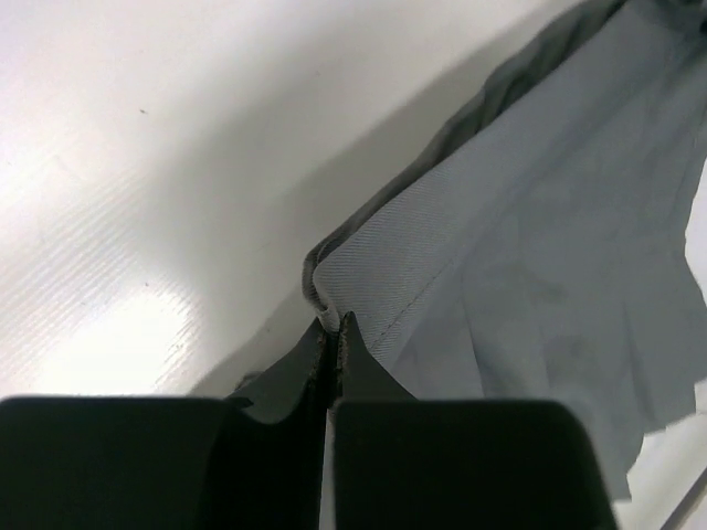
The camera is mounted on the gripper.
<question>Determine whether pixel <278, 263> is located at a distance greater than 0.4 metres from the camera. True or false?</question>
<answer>false</answer>
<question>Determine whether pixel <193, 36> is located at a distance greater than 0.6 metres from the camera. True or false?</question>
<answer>false</answer>
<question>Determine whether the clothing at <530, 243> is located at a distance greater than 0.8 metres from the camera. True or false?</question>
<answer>false</answer>
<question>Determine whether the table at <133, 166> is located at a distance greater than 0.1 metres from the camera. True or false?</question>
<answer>true</answer>
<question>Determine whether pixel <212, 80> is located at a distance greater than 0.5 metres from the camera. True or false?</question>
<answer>false</answer>
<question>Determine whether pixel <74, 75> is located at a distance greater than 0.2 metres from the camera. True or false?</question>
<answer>true</answer>
